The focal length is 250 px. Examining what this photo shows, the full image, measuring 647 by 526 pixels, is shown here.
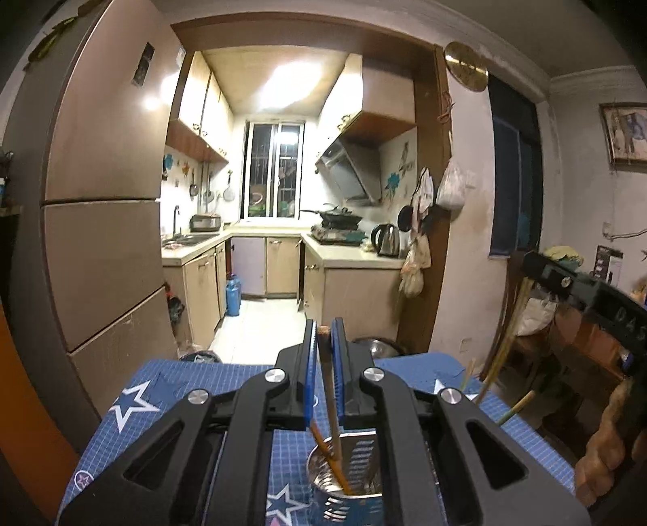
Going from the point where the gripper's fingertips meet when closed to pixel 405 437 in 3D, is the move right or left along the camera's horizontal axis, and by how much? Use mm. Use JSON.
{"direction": "right", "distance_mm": 21}

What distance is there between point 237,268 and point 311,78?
214.9cm

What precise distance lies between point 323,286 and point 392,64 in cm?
148.3

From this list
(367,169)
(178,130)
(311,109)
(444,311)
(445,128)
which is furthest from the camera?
(311,109)

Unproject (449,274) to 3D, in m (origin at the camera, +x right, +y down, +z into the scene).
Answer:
(0.648, 0.031, 1.189)

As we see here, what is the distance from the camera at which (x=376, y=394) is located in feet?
0.233

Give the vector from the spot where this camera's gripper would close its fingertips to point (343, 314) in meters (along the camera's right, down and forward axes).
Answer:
(0.106, 0.242, 1.325)

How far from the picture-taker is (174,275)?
122.2 centimetres

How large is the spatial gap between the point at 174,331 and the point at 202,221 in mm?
1632

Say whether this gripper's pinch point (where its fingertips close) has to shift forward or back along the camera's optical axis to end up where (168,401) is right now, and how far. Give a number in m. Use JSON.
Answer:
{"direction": "forward", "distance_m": 0.217}

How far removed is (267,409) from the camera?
0.066 meters

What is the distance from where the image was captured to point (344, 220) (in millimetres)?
1958

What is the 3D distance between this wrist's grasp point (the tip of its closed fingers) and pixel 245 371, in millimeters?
438

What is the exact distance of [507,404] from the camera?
43.20 inches

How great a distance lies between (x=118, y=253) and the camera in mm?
548

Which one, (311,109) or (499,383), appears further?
(311,109)

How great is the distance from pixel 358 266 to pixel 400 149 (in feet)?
2.991

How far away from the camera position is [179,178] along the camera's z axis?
2106 millimetres

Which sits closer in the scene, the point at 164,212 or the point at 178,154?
the point at 164,212

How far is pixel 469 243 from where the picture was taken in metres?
1.183

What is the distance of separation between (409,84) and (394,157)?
1.918 feet

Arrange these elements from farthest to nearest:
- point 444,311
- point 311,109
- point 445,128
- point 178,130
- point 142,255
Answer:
1. point 311,109
2. point 178,130
3. point 444,311
4. point 445,128
5. point 142,255

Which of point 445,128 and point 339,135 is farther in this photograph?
point 339,135

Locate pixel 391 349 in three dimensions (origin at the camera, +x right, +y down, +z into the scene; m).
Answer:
(0.398, 0.489, 1.401)

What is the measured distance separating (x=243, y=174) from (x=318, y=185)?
99.2 cm

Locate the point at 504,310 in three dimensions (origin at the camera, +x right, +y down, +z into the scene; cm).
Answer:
(121.1, 28.9, 134.3)

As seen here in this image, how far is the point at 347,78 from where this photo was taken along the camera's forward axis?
1.416 m
